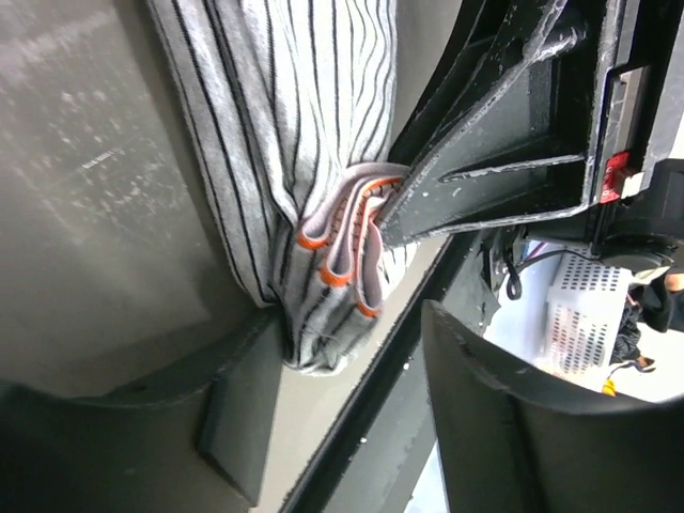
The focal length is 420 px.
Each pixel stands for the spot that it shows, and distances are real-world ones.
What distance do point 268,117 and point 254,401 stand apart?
73 mm

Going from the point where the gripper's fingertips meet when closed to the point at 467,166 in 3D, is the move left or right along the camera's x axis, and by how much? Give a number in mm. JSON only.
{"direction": "right", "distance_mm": 40}

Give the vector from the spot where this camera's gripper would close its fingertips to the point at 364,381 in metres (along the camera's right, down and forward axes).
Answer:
(0.009, 0.052, 0.091)

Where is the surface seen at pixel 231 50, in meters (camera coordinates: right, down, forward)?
(-0.027, -0.048, 0.096)

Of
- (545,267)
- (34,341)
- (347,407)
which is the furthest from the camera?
(545,267)

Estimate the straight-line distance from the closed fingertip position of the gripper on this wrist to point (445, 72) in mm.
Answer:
95

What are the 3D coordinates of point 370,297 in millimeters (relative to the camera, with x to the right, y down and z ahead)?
(7, 13, 135)

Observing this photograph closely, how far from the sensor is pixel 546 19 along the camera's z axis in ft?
0.362

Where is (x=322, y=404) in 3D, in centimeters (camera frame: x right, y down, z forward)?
(-1.2, 6.8, 19.3)

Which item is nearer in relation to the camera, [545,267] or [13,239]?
[13,239]

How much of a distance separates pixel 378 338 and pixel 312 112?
143 mm

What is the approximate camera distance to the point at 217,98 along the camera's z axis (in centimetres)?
10.1

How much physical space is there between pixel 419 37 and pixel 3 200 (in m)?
0.177

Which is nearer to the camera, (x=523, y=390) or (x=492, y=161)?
(x=523, y=390)

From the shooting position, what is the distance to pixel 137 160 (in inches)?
3.88

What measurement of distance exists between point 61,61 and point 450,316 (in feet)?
0.366

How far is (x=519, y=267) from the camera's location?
0.404 m

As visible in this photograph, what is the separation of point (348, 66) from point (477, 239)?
23.3 centimetres

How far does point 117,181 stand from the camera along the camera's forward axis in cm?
9.6

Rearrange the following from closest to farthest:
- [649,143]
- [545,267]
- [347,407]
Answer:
[649,143], [347,407], [545,267]

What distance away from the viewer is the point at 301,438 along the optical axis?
0.609ft

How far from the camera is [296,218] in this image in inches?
4.83

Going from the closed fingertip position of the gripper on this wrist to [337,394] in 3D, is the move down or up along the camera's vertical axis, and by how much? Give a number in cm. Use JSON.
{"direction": "down", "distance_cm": 4.8}

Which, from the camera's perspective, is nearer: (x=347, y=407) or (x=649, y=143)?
(x=649, y=143)

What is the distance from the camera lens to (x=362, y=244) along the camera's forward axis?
0.436ft

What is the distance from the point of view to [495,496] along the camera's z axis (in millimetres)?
74

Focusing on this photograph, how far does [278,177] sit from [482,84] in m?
0.070
